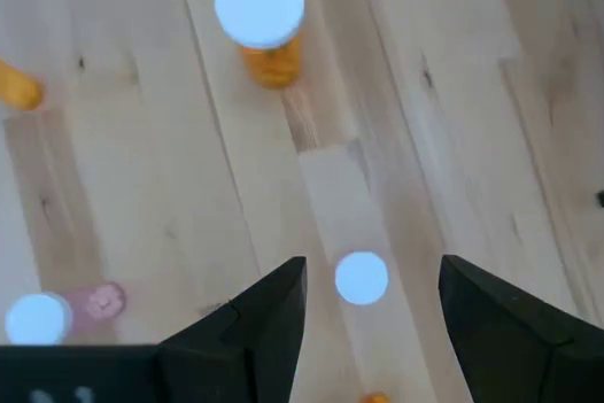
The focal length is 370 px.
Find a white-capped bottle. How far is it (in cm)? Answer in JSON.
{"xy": [362, 279], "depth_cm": 18.3}
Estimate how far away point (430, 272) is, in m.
0.249
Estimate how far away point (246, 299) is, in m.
0.076
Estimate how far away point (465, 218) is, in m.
0.253
